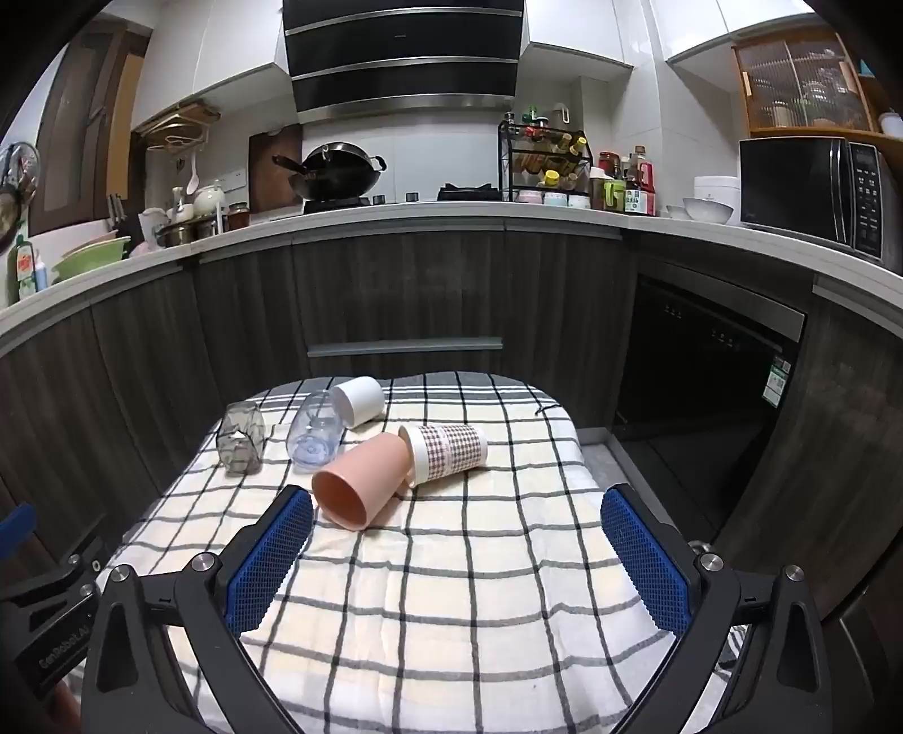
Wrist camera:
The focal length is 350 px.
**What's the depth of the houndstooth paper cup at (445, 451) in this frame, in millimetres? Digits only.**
377

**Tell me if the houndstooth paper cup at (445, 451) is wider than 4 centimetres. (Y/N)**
Y

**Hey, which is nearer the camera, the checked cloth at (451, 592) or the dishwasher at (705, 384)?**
checked cloth

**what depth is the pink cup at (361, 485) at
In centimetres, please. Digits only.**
30.9

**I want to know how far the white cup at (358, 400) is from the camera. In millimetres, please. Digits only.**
480

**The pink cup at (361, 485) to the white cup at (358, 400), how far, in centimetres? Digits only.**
19.3

